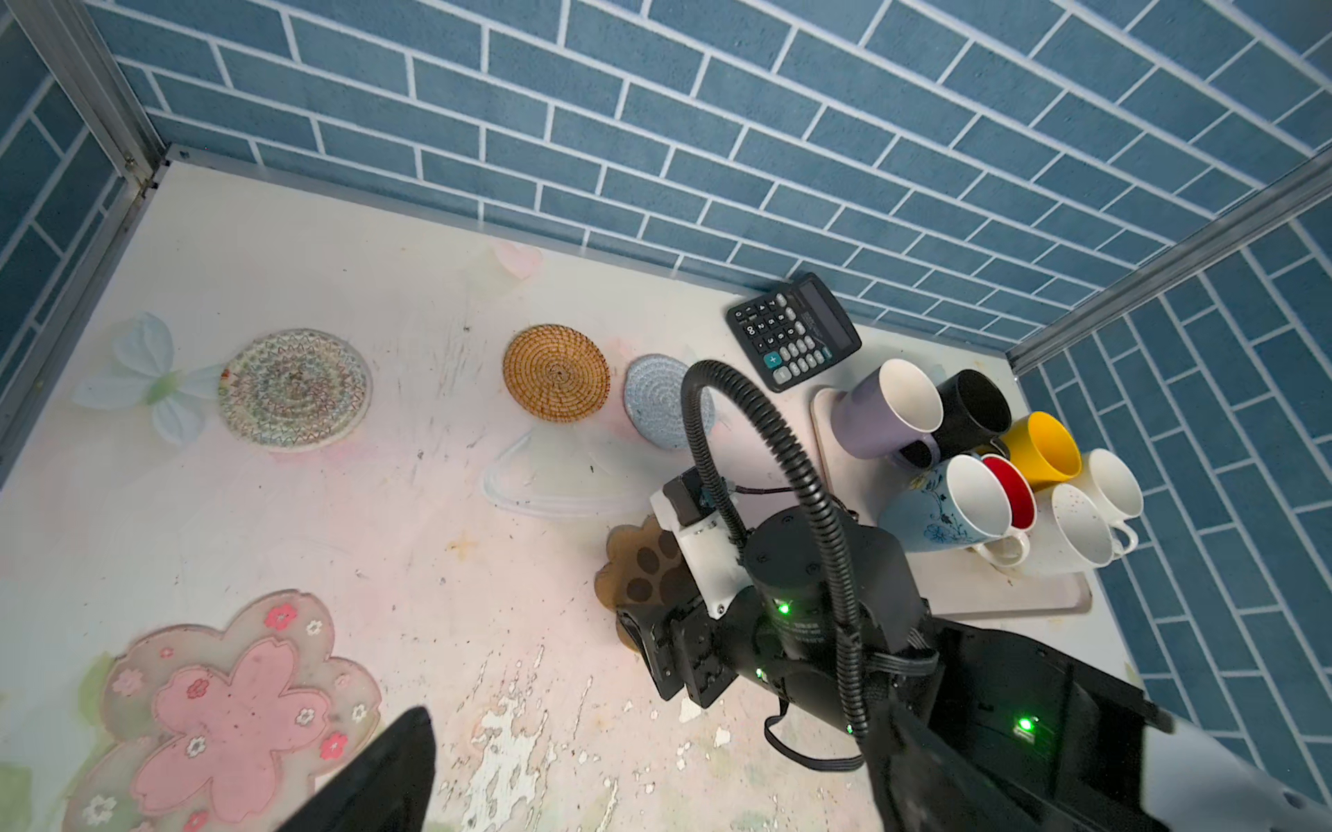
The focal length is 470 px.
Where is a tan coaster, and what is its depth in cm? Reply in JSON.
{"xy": [557, 374], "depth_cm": 47.2}
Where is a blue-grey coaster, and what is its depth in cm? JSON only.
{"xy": [654, 376], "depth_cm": 51.5}
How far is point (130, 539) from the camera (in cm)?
31.6
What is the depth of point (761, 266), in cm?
64.0
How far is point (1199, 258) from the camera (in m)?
0.614
